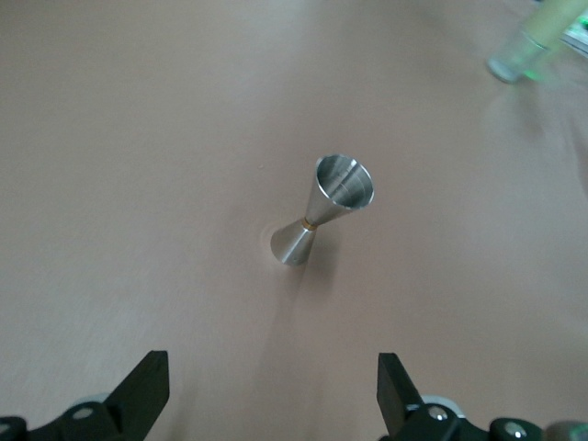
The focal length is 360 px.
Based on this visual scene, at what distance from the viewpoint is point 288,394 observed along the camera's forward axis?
27.9 centimetres

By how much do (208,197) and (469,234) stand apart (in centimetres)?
32.5

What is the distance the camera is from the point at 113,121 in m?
0.34

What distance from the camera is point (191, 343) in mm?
271

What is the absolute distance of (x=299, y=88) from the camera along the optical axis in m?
0.46

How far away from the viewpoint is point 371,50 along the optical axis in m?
0.57

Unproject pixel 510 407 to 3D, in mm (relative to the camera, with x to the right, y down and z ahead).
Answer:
(211, 182, 350)

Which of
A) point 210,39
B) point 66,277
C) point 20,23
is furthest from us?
point 210,39

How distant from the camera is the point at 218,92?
0.40 metres

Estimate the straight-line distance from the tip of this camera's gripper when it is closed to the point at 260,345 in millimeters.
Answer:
132

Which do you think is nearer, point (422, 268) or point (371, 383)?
point (371, 383)

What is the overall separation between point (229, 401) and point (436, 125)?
474 millimetres

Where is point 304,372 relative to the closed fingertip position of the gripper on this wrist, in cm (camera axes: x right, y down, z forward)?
(1.6, 6.0, 12.8)

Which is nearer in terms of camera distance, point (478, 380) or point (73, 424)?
point (73, 424)

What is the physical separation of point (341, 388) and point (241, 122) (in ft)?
0.94

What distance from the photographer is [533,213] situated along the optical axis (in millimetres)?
525

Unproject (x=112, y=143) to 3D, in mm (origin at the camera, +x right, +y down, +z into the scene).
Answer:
(-169, -74, 324)

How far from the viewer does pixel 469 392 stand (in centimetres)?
34.1

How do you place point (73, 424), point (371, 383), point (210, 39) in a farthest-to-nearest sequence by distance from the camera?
point (210, 39), point (371, 383), point (73, 424)

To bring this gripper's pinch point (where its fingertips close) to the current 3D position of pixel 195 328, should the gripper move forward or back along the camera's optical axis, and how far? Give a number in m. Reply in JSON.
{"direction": "forward", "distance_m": 0.113}

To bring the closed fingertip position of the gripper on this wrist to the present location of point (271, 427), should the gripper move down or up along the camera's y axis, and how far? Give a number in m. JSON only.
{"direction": "down", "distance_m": 0.090}

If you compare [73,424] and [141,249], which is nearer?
[73,424]

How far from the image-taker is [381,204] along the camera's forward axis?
417mm

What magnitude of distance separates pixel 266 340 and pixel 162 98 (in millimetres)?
266

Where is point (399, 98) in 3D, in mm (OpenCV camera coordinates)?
(153, -189, 534)

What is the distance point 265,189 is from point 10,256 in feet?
0.70
